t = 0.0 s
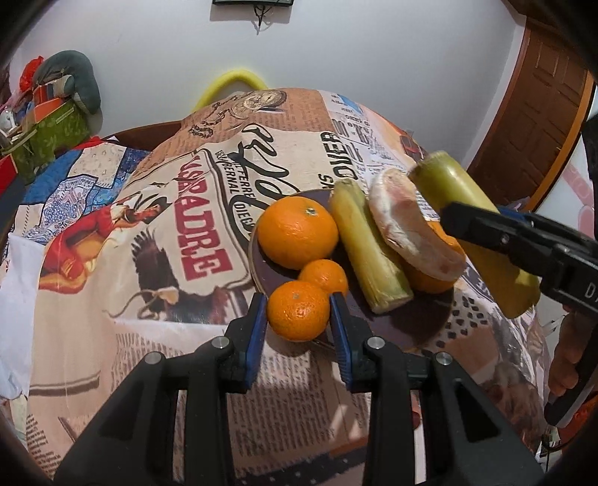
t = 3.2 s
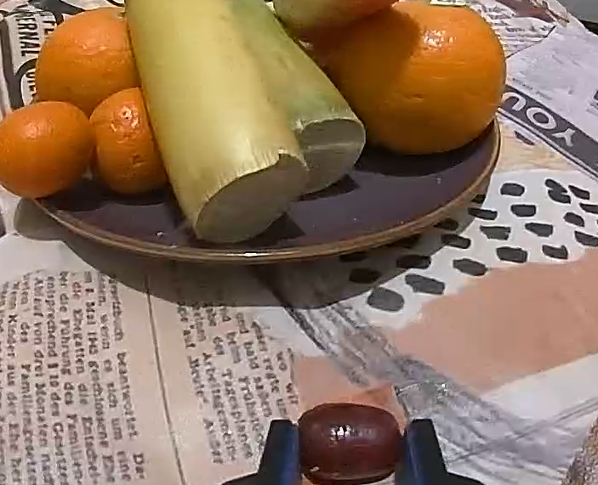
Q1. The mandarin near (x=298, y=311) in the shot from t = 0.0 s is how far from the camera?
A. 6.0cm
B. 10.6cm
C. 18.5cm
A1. B. 10.6cm

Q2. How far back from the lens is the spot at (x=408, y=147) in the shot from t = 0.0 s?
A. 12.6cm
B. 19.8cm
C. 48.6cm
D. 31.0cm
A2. C. 48.6cm

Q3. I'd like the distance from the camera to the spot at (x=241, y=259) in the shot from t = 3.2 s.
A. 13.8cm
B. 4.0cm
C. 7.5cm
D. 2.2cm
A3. A. 13.8cm

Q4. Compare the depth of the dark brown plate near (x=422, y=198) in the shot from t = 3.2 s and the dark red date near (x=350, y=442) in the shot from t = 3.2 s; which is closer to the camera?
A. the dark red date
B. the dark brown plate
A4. A. the dark red date

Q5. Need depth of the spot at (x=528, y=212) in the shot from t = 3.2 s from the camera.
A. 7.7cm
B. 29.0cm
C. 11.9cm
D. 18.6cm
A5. D. 18.6cm

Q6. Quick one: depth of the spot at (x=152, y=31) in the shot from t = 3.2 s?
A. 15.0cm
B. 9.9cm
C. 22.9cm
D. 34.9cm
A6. A. 15.0cm

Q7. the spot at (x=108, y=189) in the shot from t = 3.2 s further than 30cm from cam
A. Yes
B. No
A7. B. No

